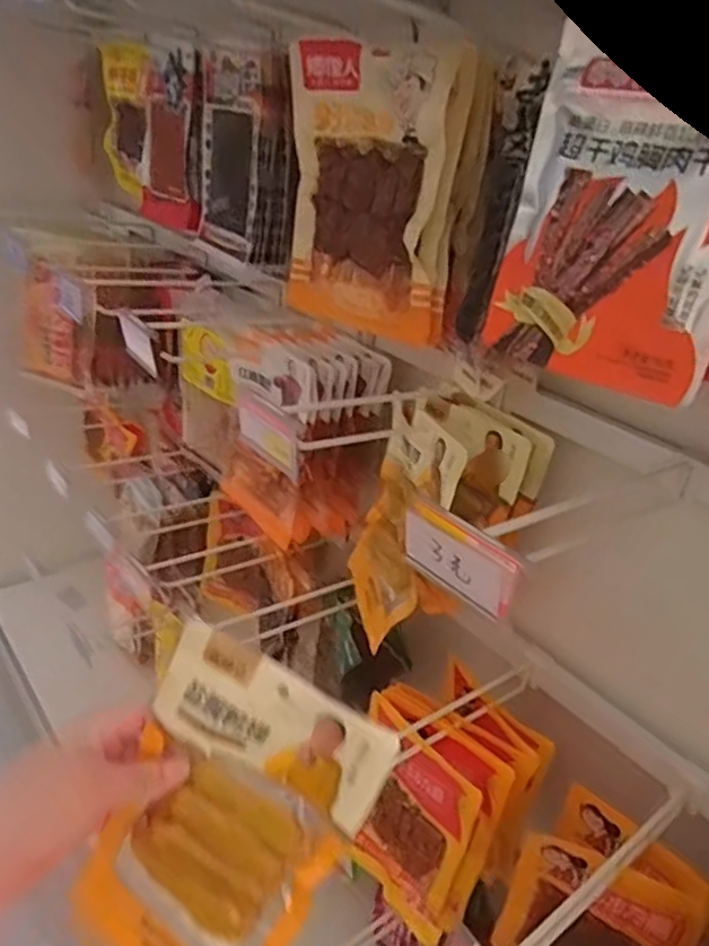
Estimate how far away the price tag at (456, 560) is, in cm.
38.4
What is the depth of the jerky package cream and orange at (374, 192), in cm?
63.9
